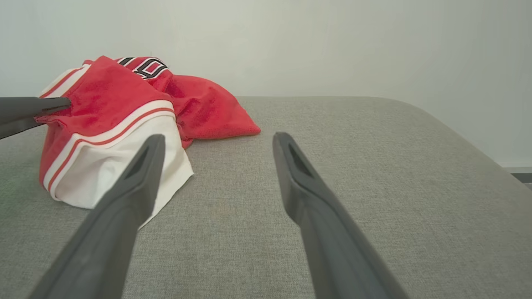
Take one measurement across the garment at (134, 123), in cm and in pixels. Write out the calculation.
Physical size ≈ 19.2 cm
Opposite edges: (49, 191), (193, 77)
Size in the image = √((193 - 49)² + (191 - 77)²) = 184 px
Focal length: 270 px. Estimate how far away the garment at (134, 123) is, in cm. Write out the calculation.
Depth = focal length · physical size / size in the image = 270 · 19.2 / 184 = 28.2 cm
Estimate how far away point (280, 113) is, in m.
0.407
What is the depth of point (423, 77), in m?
0.611
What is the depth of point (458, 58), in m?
0.588
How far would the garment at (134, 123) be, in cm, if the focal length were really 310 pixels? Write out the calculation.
Depth = focal length · physical size / size in the image = 310 · 19.2 / 184 = 32.3 cm
